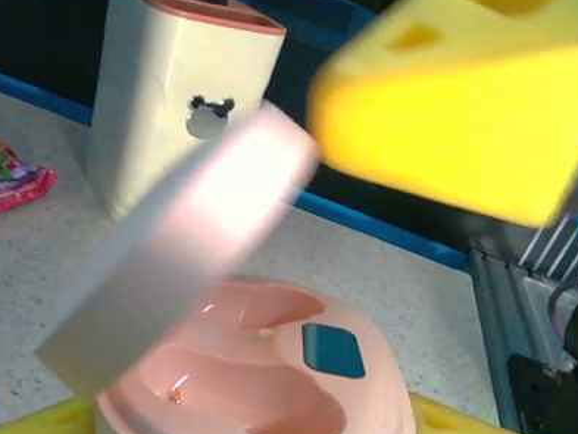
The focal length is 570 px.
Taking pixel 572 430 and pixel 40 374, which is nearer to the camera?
pixel 40 374

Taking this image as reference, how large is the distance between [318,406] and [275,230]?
544mm

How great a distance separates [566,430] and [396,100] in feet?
1.398

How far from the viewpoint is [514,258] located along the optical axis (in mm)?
726

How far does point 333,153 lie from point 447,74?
1.8 cm

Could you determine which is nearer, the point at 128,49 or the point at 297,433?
the point at 297,433

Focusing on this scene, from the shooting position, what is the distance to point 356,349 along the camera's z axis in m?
0.078

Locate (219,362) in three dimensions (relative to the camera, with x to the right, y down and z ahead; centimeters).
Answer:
(-0.9, 1.8, 7.0)

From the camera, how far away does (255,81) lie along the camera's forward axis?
502 mm

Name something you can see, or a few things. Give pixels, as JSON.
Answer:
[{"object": "pink charging case", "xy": [261, 428]}]

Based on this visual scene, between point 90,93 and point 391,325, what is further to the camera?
point 90,93

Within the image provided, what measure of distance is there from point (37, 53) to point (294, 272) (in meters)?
0.483

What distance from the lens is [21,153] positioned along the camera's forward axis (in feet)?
1.885

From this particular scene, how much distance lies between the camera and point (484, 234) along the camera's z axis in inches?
28.43

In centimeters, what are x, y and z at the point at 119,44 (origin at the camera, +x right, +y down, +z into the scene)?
(-14.5, -14.8, 48.1)

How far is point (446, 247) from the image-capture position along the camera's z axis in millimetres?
735

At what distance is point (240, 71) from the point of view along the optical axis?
0.485m

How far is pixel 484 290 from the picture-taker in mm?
640
